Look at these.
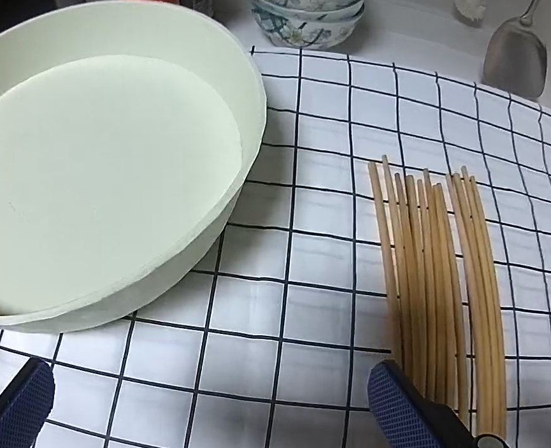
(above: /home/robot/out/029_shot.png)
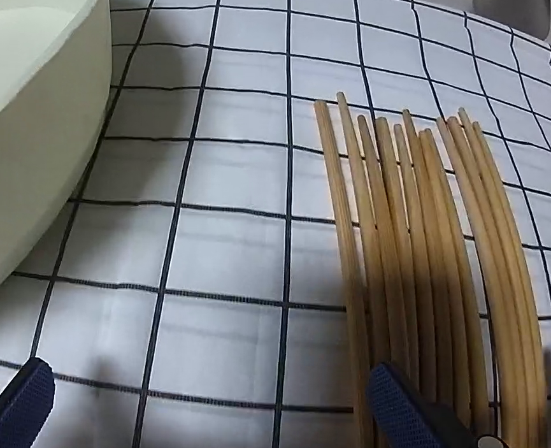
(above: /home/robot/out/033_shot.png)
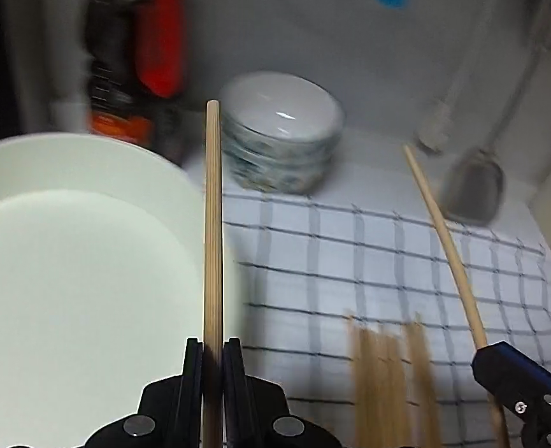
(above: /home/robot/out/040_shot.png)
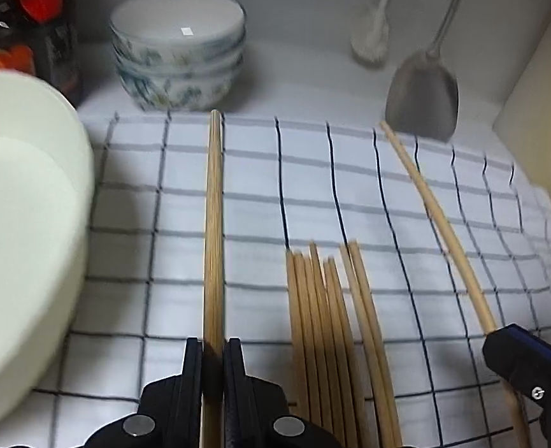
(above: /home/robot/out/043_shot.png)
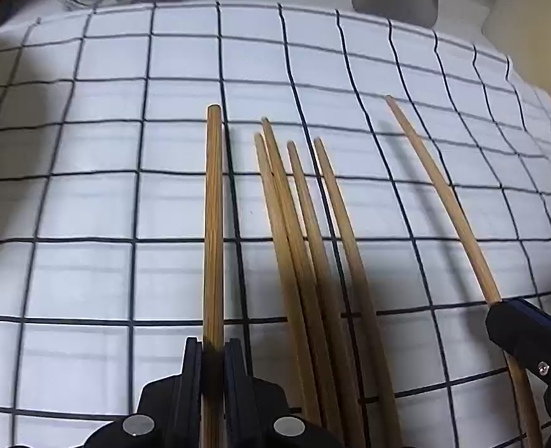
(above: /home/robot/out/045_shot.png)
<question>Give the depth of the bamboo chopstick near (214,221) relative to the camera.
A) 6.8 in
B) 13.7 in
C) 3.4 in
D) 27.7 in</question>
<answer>A</answer>
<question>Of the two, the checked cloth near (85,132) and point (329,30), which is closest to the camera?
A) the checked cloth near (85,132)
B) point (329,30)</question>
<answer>A</answer>
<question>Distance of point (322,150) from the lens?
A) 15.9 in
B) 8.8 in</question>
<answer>B</answer>
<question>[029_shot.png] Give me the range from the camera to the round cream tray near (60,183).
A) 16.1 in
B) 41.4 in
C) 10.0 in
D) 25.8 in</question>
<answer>C</answer>
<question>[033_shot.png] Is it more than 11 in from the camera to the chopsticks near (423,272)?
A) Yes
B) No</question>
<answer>B</answer>
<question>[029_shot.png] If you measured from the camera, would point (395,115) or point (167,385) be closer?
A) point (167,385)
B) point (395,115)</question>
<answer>A</answer>
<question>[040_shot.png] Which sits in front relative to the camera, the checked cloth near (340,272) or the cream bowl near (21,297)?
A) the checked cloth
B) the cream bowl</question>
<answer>B</answer>
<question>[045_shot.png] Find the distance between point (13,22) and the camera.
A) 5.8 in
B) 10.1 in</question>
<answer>B</answer>
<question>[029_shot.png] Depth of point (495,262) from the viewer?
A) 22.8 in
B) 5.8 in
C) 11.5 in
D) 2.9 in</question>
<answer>C</answer>
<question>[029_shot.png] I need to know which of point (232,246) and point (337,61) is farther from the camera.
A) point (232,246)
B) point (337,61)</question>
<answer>B</answer>
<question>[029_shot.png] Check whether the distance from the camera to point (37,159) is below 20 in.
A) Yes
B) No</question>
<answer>A</answer>
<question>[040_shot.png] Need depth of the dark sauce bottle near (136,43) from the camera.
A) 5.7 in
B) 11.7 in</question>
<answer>B</answer>
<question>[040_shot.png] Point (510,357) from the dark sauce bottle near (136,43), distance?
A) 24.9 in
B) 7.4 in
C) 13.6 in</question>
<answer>C</answer>
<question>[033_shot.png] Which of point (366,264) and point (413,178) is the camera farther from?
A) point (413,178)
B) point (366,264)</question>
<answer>A</answer>
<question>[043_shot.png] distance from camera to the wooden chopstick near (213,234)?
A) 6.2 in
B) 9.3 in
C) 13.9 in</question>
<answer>A</answer>
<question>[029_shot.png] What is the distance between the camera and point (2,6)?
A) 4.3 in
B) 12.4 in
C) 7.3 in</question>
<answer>B</answer>
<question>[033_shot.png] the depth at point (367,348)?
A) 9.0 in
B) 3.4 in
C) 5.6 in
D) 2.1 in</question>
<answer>C</answer>
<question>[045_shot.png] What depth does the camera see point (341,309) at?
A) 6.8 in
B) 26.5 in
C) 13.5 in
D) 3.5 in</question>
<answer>A</answer>
